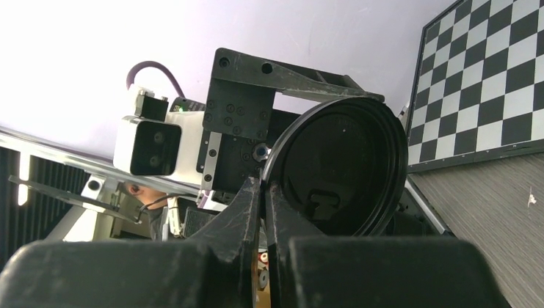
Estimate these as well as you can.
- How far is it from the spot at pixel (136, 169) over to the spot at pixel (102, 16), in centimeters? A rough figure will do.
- 53 centimeters.
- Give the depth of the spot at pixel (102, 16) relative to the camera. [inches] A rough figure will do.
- 24 inches.
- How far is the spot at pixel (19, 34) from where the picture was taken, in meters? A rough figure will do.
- 0.62 meters.
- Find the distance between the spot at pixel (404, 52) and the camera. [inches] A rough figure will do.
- 26 inches.
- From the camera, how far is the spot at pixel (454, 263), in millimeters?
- 33 millimeters.
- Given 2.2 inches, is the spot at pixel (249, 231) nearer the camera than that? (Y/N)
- N.
